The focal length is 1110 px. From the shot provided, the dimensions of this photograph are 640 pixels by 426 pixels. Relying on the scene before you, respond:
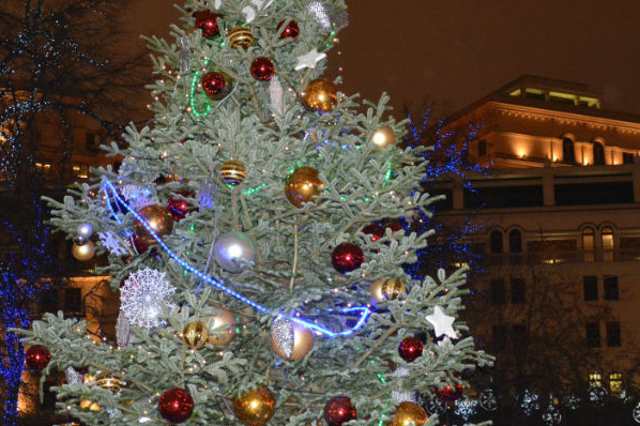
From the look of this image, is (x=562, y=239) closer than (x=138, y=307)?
No

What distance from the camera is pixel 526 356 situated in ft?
102

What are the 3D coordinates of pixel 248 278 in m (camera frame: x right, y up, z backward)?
(-0.43, -0.40, -6.70)

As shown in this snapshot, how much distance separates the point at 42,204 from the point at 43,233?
0.69 m

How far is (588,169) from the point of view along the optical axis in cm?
6425

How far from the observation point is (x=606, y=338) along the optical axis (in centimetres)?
5900

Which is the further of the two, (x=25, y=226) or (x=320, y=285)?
(x=25, y=226)

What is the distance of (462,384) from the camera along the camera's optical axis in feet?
23.8

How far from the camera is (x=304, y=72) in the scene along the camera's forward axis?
7562 mm

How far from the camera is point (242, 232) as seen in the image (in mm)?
6491

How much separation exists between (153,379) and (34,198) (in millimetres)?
12525

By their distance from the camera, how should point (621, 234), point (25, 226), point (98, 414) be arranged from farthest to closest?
point (621, 234) > point (25, 226) > point (98, 414)

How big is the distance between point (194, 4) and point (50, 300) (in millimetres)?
12343

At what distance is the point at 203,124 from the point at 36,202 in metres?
11.8

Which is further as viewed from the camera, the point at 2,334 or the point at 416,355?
the point at 2,334

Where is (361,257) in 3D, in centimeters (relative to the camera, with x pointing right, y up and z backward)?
(23, -25, -619)

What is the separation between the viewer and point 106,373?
260 inches

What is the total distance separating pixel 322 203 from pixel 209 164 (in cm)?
70

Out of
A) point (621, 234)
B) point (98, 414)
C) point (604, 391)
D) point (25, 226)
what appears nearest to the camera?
point (98, 414)

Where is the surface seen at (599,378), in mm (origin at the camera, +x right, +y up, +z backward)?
(9516, -5616, -37277)

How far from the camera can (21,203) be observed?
18.0m

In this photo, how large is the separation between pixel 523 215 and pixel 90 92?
46883mm

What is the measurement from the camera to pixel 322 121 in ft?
24.3
